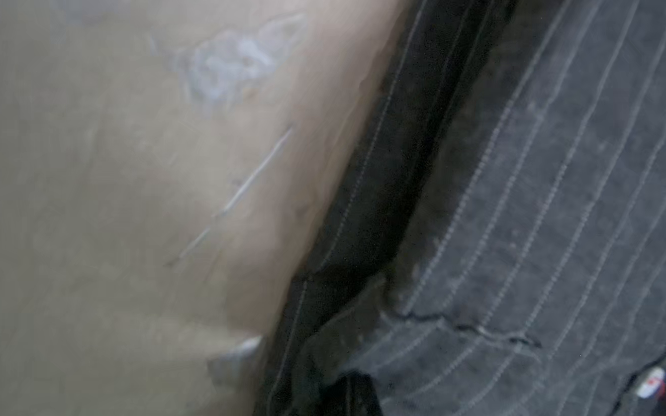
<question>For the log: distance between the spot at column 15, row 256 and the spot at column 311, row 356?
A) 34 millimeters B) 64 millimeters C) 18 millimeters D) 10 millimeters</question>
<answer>B</answer>
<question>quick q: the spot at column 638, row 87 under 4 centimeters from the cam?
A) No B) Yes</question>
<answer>A</answer>
